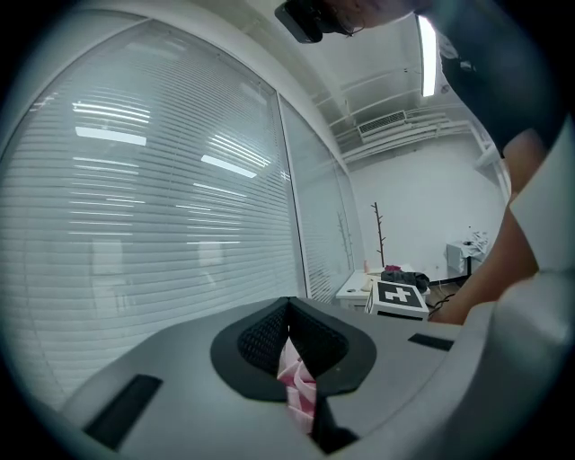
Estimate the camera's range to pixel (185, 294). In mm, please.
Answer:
Close to 271 millimeters.
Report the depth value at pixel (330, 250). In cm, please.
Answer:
It's roughly 96.7 centimeters from the lens.
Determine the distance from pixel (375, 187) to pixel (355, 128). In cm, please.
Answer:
~121.6 centimeters
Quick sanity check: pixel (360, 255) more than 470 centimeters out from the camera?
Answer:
No
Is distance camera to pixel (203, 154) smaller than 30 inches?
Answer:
Yes
